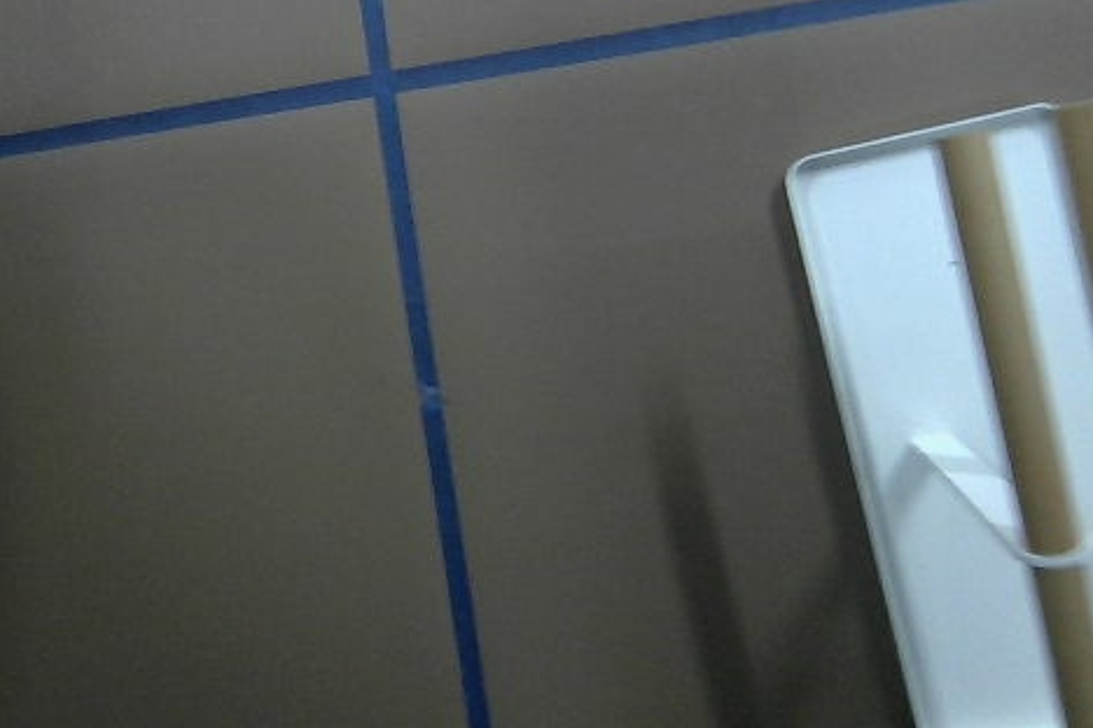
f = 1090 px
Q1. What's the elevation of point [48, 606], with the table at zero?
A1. It's 0.0 cm up.

